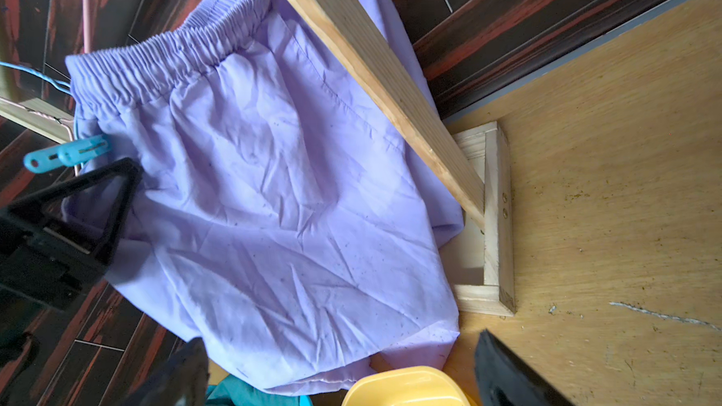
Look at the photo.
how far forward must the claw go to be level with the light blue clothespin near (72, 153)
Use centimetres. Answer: 12.5
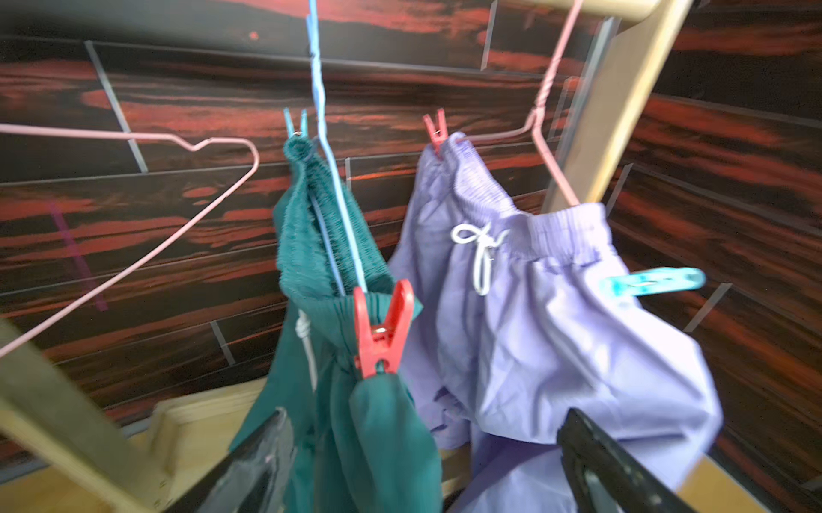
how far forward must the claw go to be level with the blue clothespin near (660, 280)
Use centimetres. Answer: 10.0
